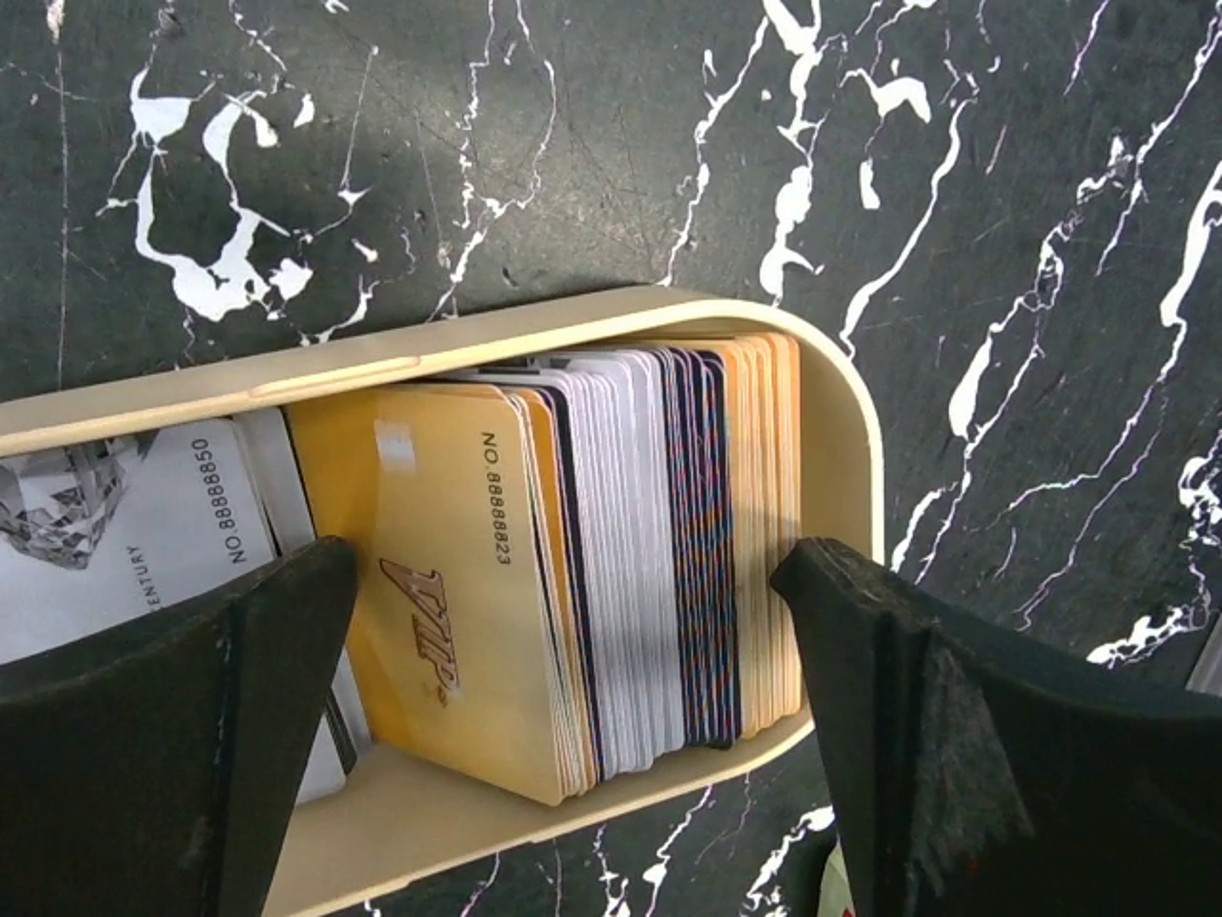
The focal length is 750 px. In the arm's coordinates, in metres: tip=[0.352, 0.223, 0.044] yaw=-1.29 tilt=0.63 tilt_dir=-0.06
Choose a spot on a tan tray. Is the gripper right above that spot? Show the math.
Tan tray: at (409, 820)
Spot straight below the gripper: (571, 550)
Error right in the picture ≈ -0.035 m
Error up in the picture ≈ -0.057 m
Picture right, in the arm's axes = (cos(yaw), sin(yaw)) = (cos(-1.29), sin(-1.29)) = (0.277, -0.961)
Picture up, in the arm's axes = (-sin(yaw), cos(yaw)) = (0.961, 0.277)
Move = error right * picture right + error up * picture up = -0.035 * (0.277, -0.961) + (-0.057) * (0.961, 0.277) = (-0.064, 0.018) m
New position = tip + move = (0.352, 0.223) + (-0.064, 0.018) = (0.288, 0.241) m
Length of the move = sqrt((-0.064)^2 + 0.018^2) = 0.066 m
Lined up (within 0.02 m)? 0.066 >= 0.02, so no
